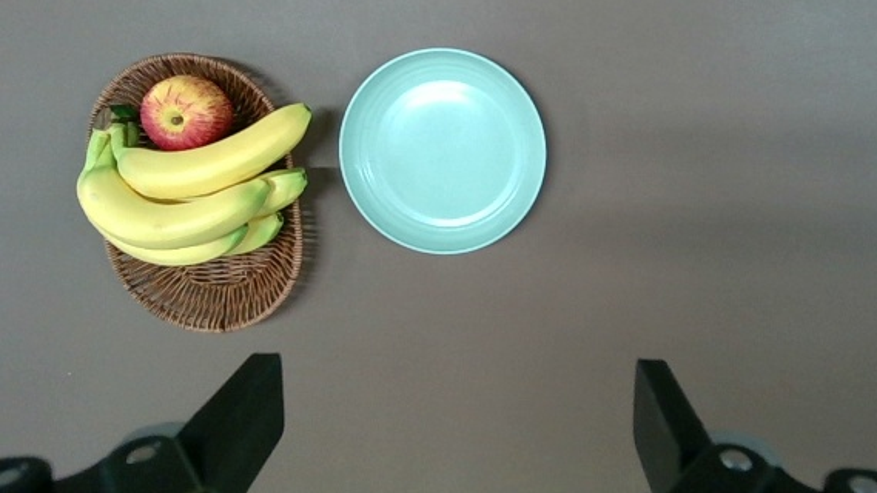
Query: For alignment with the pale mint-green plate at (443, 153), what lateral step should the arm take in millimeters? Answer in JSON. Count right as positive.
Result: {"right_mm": -44}
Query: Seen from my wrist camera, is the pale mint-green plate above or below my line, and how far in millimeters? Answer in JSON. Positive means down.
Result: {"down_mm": -38}
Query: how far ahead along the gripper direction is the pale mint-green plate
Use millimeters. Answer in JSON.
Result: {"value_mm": 429}
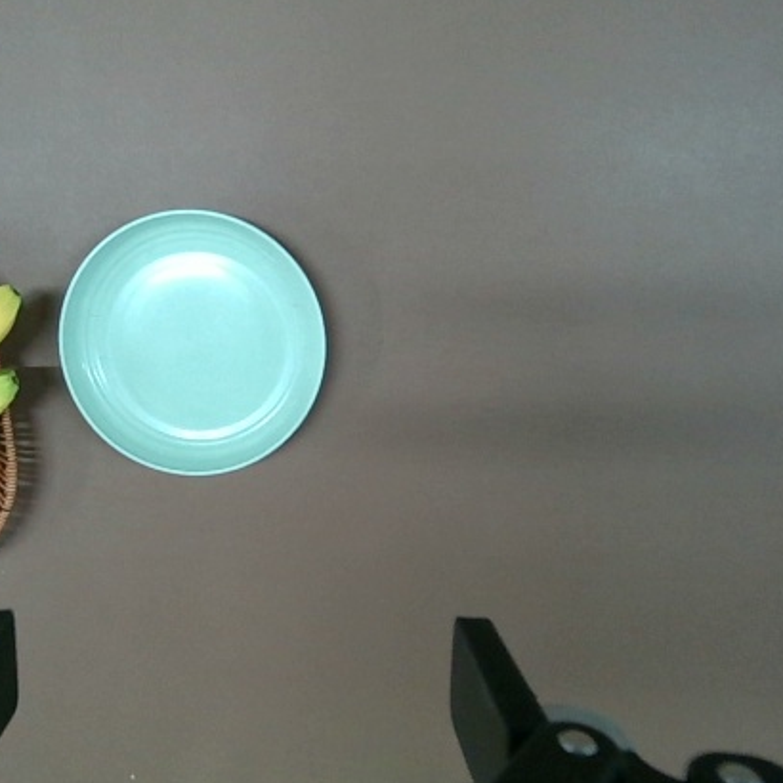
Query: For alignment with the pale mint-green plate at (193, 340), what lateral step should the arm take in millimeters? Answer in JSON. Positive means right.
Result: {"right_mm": -58}
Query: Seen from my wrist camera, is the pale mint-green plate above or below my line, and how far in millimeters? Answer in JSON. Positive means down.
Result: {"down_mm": -56}
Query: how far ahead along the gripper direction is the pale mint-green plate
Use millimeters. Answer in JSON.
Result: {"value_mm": 407}
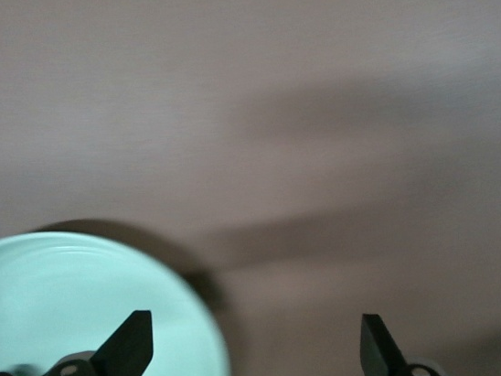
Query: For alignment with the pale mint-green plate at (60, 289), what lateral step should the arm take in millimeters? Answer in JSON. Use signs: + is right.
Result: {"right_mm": -136}
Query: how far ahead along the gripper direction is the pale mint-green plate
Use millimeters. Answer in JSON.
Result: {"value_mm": 71}
